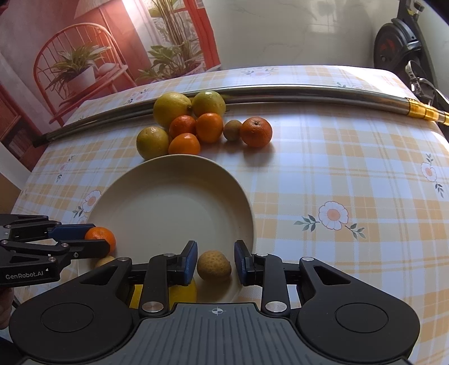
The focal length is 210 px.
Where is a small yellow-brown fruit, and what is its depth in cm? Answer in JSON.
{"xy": [214, 267], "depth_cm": 13.2}
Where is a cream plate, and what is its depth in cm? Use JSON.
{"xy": [173, 199], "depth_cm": 22.7}
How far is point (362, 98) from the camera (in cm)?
22.0
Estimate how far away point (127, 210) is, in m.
0.23
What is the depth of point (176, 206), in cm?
22.2
